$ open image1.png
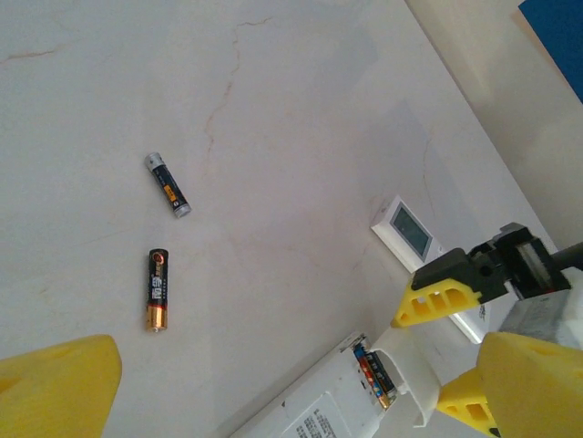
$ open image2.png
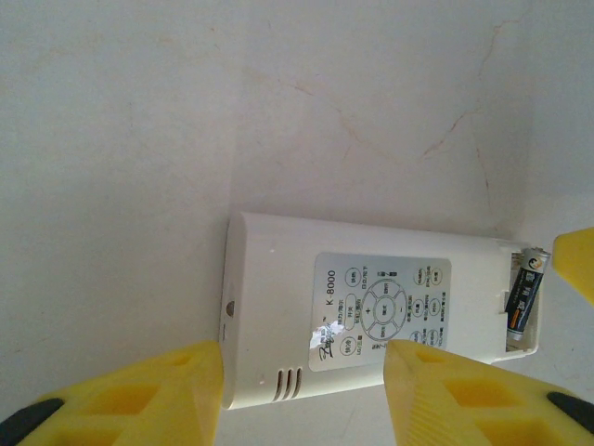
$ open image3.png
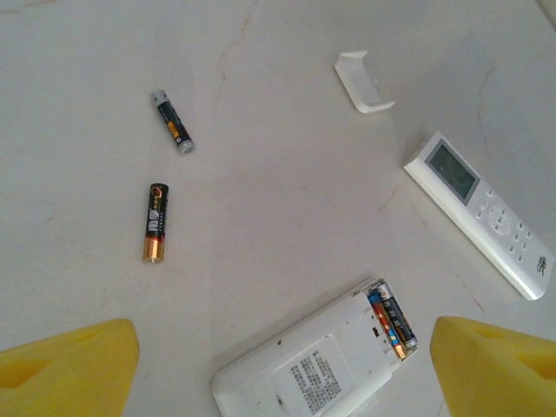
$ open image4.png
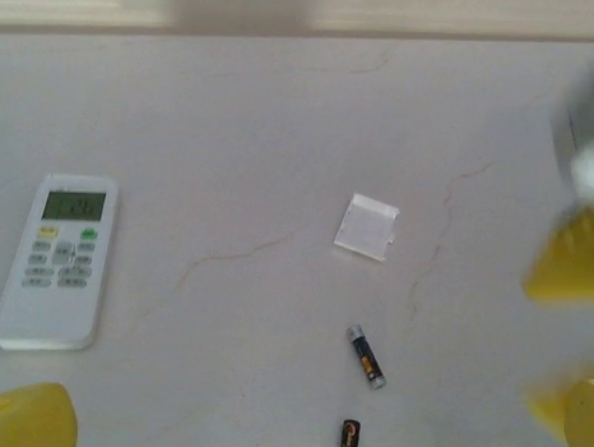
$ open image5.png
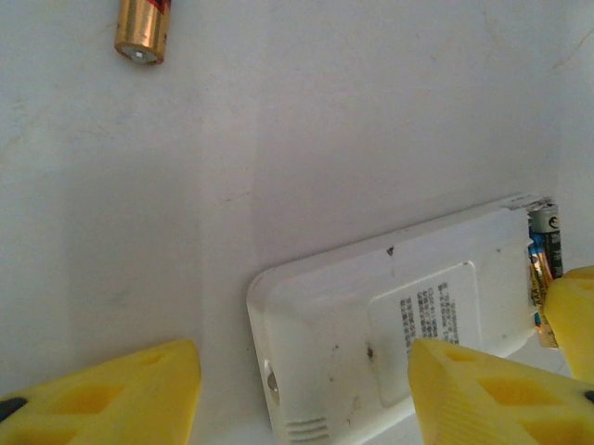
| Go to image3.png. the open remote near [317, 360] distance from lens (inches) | 7 |
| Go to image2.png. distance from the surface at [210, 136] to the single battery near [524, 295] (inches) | 6 |
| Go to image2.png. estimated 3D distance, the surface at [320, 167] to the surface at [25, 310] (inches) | 4 |
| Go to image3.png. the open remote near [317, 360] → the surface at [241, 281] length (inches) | 2 |
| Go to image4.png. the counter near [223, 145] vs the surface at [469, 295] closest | surface at [469, 295] |
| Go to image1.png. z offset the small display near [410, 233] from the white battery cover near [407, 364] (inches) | 5 |
